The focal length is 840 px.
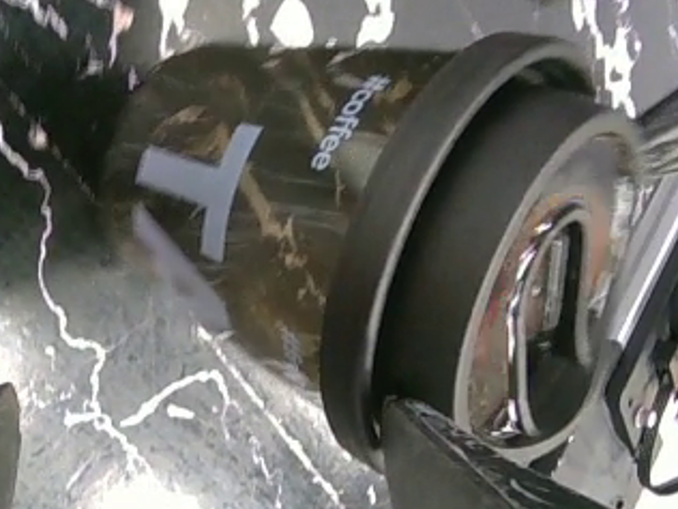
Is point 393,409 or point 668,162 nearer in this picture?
point 393,409

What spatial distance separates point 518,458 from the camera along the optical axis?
6.76 inches

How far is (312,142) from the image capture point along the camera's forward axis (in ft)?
0.524

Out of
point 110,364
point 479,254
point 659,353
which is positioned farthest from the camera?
point 659,353

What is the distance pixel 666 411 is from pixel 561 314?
1.348 feet

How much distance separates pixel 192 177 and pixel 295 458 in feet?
0.479

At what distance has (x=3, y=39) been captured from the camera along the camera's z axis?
0.191 meters

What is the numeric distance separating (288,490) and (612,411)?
0.884 ft

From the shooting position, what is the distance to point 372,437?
15.3cm

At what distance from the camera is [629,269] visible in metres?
0.504

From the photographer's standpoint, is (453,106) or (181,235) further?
(181,235)

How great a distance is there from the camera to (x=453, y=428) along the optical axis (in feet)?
0.418

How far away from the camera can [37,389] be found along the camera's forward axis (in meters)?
0.208

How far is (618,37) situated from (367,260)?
0.351 meters

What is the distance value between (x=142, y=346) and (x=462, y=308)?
12.1cm

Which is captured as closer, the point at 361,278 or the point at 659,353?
the point at 361,278

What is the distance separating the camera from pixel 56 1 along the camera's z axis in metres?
0.201

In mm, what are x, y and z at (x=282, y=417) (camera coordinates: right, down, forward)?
(-20, 56, 285)

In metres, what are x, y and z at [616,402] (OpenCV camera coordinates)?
(0.155, 0.084, 0.493)

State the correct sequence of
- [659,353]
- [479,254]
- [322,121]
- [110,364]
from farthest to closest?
1. [659,353]
2. [110,364]
3. [322,121]
4. [479,254]

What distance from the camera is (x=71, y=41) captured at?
20.5 centimetres

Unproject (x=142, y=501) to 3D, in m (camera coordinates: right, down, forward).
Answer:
(-0.058, 0.074, 0.240)

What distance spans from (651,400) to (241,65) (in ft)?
1.361
